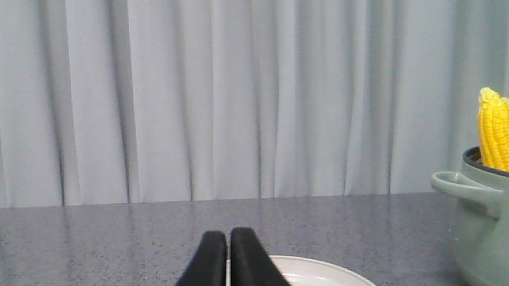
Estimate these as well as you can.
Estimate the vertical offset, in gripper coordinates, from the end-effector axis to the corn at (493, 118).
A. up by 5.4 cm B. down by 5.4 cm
B
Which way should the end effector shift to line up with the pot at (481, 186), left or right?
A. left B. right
B
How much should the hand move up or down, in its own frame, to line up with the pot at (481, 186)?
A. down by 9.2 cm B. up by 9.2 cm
A
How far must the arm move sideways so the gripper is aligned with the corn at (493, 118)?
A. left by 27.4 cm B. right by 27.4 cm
B
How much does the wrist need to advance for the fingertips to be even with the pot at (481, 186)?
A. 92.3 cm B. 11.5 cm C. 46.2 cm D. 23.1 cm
D
